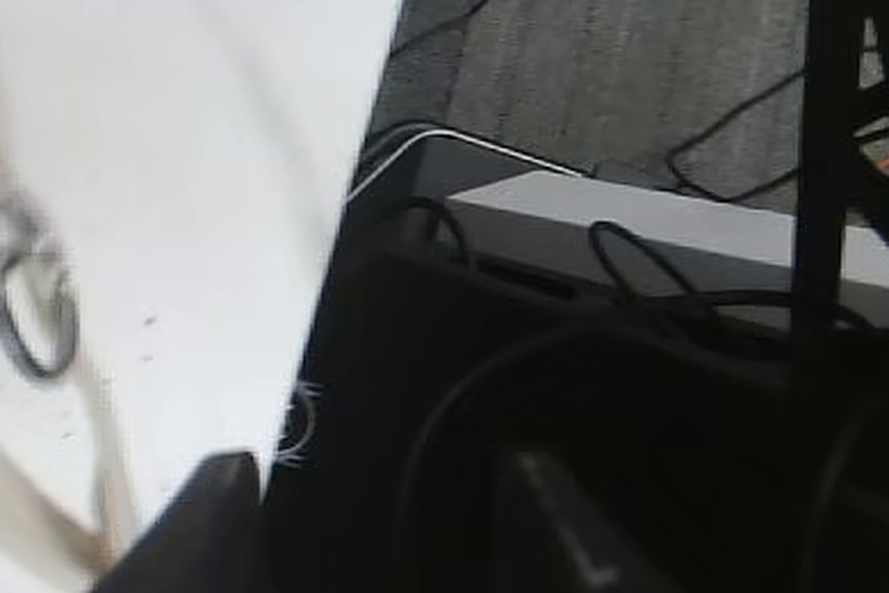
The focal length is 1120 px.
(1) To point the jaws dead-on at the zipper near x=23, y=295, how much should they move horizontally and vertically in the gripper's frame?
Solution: 7.5 cm to the left / 2.4 cm down
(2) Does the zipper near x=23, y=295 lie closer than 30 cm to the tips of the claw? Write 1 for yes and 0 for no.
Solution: 1
